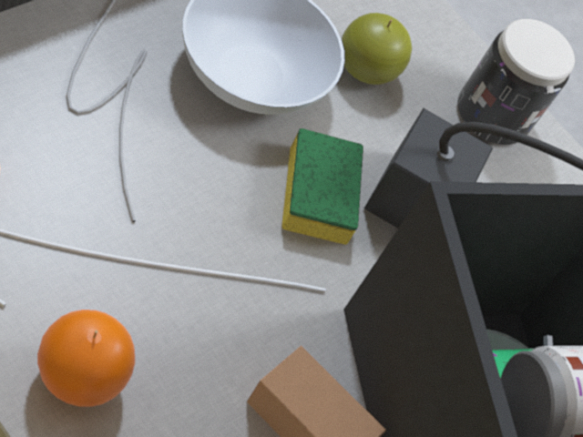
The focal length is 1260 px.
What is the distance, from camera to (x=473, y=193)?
3.433 ft

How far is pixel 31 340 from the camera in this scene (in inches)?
43.20

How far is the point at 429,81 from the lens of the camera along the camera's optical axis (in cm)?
141.7

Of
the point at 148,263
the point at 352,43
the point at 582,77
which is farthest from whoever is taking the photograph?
the point at 582,77

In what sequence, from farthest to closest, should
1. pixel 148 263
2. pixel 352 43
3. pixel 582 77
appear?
1. pixel 582 77
2. pixel 352 43
3. pixel 148 263

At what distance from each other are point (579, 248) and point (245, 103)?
0.35 meters

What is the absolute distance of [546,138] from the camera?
142.3 centimetres

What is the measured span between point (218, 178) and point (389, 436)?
1.036 ft

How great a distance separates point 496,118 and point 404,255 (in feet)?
1.08

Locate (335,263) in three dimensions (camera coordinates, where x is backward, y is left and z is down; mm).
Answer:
(-1241, -44, 44)

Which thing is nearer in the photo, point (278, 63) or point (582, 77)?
point (278, 63)

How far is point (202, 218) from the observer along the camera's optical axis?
1223 millimetres

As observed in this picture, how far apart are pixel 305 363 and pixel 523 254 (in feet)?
0.74

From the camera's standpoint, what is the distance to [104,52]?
130.0cm

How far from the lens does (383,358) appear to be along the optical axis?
1.13 metres

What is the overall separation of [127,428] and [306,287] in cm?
23.4

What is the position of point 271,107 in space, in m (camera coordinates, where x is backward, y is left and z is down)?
(-1.257, 0.020, -0.111)

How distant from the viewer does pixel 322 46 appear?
1.35 metres

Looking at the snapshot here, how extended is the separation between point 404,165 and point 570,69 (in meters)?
0.23

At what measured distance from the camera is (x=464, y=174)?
4.073 feet

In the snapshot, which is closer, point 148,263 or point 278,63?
point 148,263

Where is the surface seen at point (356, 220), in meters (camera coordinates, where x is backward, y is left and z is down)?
(-1.235, -0.064, 0.002)
